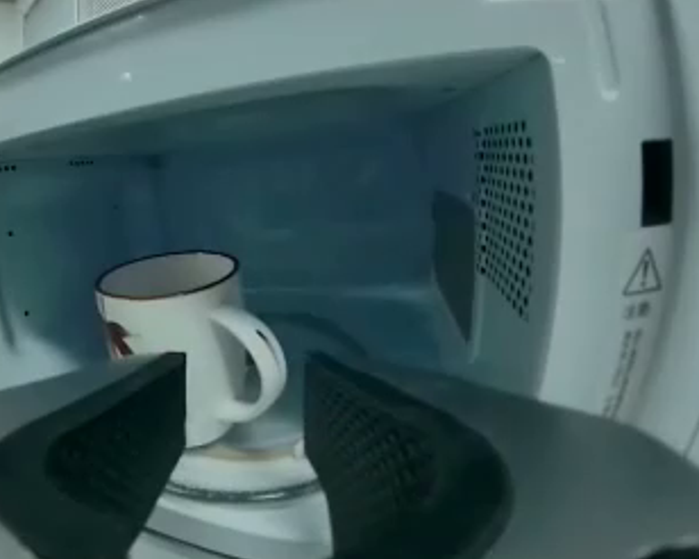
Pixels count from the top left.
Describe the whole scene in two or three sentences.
A white mug with a dark rim stands inside an open microwave, with its handle facing right. Two dark gripper fingers with textured pads reach in from the bottom of the picture. The microwave's inside wall on the right has a patch of small round holes.

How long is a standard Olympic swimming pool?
50 metres

Estimate how far from the lens the point at (194, 432) is. Report lengths in m. Number only.
0.167

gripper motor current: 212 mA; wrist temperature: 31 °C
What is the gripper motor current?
212 mA

Give the depth of the point at (318, 494) relative to the camera. Report lengths in m. Number only.
0.165

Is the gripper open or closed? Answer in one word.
Open

Give the depth of the cup at (180, 337) relative to the camera. Report lengths in m. Number only.
0.140

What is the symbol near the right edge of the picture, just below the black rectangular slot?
A warning triangle with an exclamation mark

